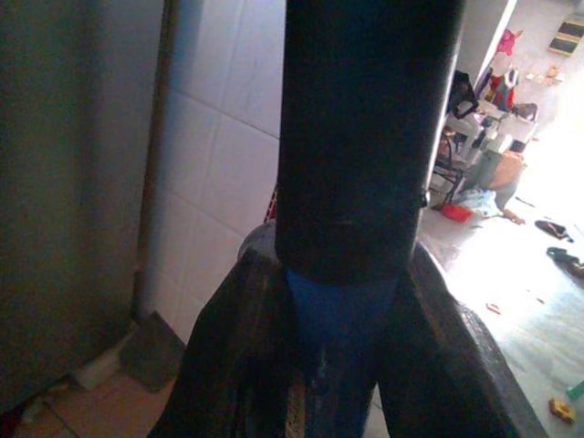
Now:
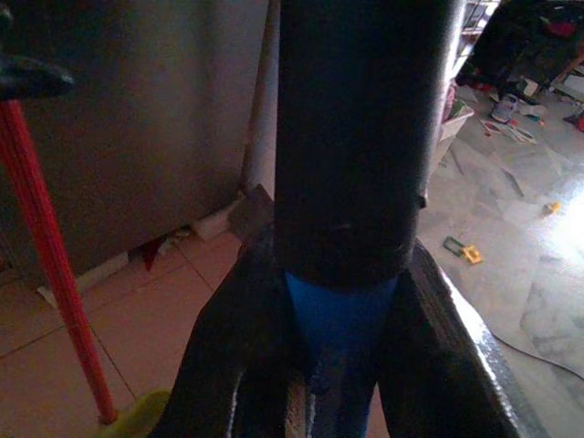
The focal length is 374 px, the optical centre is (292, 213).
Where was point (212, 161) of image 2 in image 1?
[95, 298]
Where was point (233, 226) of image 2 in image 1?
[125, 366]
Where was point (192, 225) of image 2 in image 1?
[72, 374]
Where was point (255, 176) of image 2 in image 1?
[150, 303]
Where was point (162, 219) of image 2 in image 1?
[28, 378]
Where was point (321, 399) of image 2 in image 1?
on the gripper
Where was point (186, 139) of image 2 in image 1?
[60, 279]
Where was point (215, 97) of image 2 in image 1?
[96, 231]
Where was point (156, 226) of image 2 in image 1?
[18, 389]
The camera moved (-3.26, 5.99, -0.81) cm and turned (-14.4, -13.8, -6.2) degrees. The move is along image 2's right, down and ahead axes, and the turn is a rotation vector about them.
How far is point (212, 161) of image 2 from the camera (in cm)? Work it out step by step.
In image 1: (95, 298)
Lens distortion: small
With the camera's turn undone = (95, 298) rotated by (14.4, 13.8, 6.2) degrees = (199, 184)
Disparity in y = 184 - 161 = 23 px
Pixels from centre = 184 - 213 = -29 px
Depth = (focal length * move down - pixels from centre * move ahead) / disparity = (374 * 5.99 - (-29) * (-0.81)) / 23 = (2240.26 - 23.49) / 23 = 2216.77 / 23 = 96.4 cm
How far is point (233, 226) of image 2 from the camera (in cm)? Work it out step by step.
In image 1: (125, 366)
Lens distortion: small
With the camera's turn undone = (125, 366) rotated by (14.4, 13.8, 6.2) degrees = (222, 246)
Disparity in y = 246 - 226 = 20 px
Pixels from centre = 246 - 213 = 33 px
Depth = (focal length * move down - pixels from centre * move ahead) / disparity = (374 * 5.99 - 33 * (-0.81)) / 20 = (2240.26 - (-26.73)) / 20 = 2266.99 / 20 = 113.3 cm
